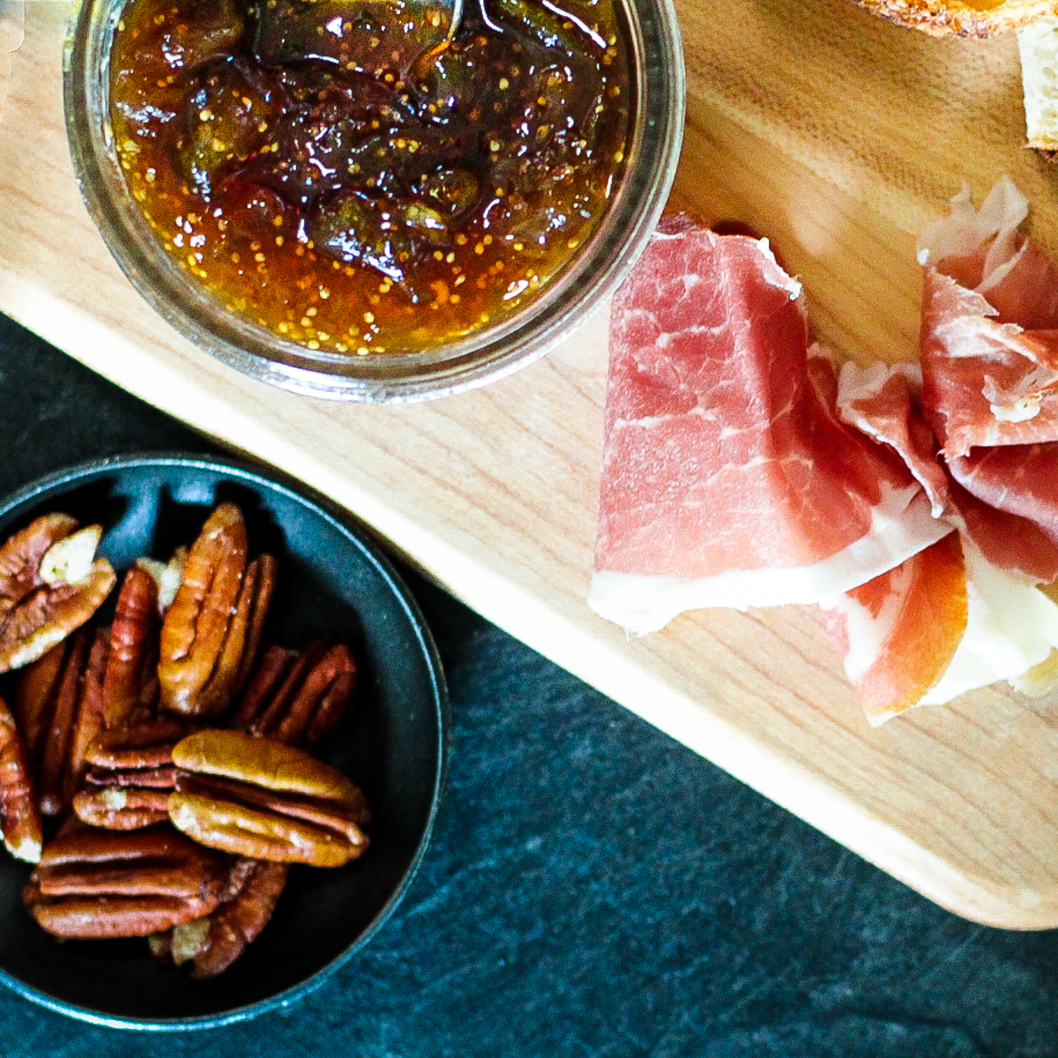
How far from the pecan half @ <215, 618> is pixel <950, 309>? 0.124 metres
What is the depth value of the pecan half @ <215, 618>? 0.291 metres
what's the real distance the cured meat @ <734, 445> to pixel <257, 682> 0.088 metres
Would the cured meat @ <734, 445> be more than 0.6 metres from the camera in this shot? (Y/N) N
